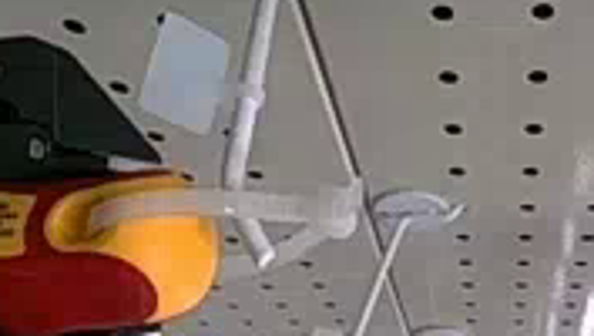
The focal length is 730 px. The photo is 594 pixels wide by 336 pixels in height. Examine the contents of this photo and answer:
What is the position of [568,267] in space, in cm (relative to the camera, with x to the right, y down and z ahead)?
(13.8, 4.9, 35.0)

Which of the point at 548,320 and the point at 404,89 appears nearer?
the point at 404,89

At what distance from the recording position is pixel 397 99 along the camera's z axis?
0.254 m

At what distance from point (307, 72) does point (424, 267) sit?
0.159 meters

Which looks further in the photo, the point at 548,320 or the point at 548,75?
the point at 548,320

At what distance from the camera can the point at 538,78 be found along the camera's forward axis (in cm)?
23.3

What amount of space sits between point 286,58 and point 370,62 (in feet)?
0.088

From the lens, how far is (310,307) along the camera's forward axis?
0.434 meters

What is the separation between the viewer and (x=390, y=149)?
0.922ft

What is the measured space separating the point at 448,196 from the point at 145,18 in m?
0.138

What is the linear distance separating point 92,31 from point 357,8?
83 millimetres

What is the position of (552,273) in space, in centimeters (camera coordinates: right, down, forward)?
(13.1, 5.4, 35.7)

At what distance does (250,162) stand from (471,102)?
0.096m

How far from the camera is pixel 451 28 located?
0.220 m

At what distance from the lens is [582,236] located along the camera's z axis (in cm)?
32.1

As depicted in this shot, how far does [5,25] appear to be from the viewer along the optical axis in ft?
0.816

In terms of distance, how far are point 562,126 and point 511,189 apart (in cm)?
4.8

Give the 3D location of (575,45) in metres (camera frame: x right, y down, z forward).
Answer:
(0.086, -0.039, 0.218)

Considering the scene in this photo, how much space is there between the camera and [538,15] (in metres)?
0.210

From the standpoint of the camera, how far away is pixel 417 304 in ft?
1.360
